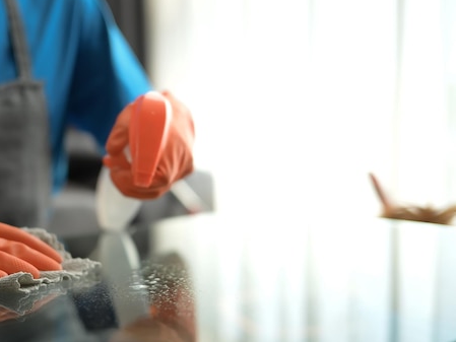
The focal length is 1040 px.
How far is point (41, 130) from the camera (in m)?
1.655
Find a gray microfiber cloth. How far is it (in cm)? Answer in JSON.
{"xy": [29, 286], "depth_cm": 111.0}
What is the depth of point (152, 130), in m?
1.267
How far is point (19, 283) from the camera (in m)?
1.101
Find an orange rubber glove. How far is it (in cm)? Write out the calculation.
Position in the image: (169, 158)
Endpoints: (112, 181), (193, 123)
Size in the image = √((193 - 112)² + (181 - 123)²) = 100 px
Physical size ≈ 13.1 cm
Depth = focal length · physical size / size in the image = 1040 · 13.1 / 100 = 136.2 cm
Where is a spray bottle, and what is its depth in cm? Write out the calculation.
Position in the image: (139, 160)
Endpoints: (107, 229), (161, 94)
Size in the image = √((161 - 107)² + (229 - 94)²) = 145 px
Physical size ≈ 18.0 cm
Depth = focal length · physical size / size in the image = 1040 · 18.0 / 145 = 129.1 cm
